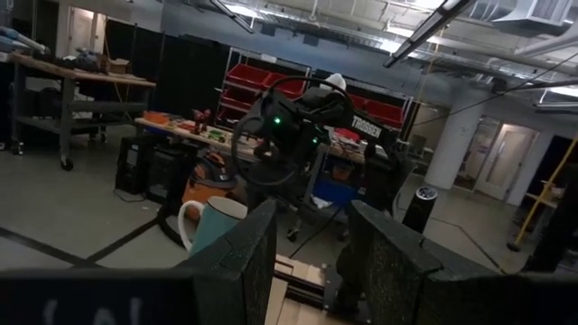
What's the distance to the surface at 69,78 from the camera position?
111.3 in
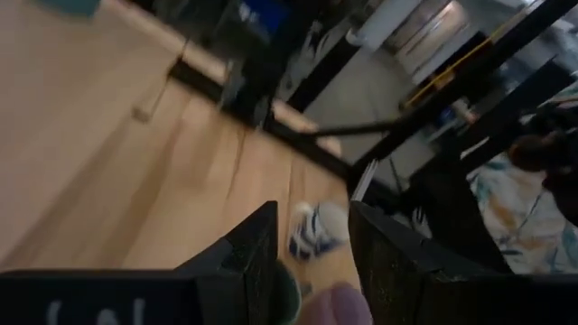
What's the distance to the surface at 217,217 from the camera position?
19.9 in
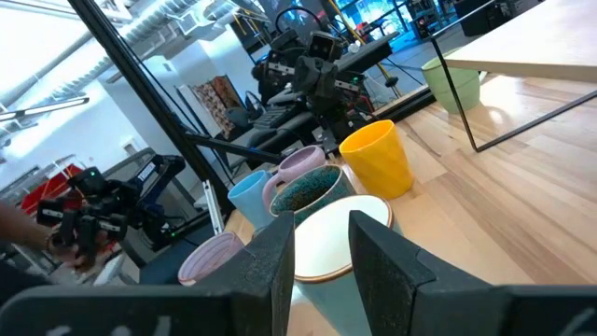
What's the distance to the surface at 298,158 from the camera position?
21.6 in
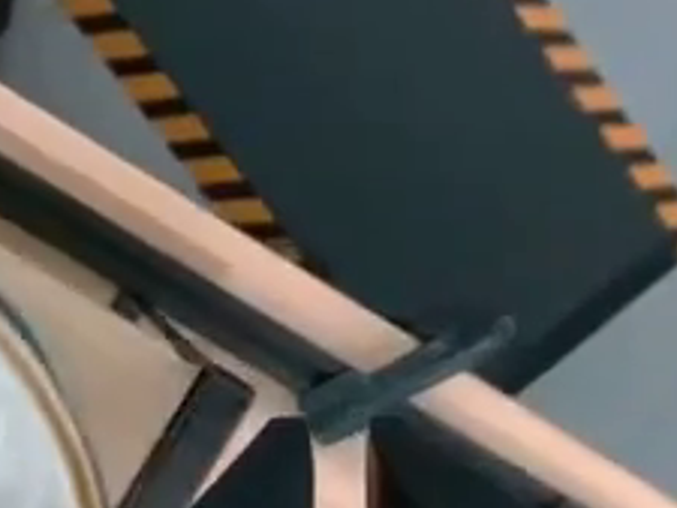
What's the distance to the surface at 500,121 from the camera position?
48.0 in
